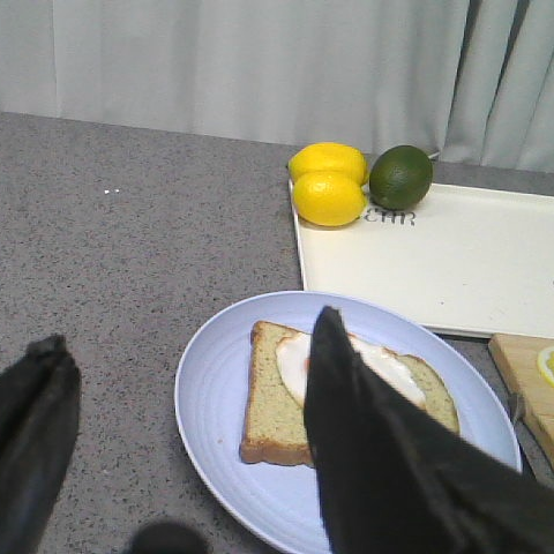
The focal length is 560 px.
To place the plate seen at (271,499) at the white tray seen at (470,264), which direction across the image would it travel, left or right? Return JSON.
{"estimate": "right"}
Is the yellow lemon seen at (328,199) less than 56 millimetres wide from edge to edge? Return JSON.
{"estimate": false}
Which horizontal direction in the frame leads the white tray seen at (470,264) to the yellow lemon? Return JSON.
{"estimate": "left"}
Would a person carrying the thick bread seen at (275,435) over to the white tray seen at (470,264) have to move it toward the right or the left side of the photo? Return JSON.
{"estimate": "right"}
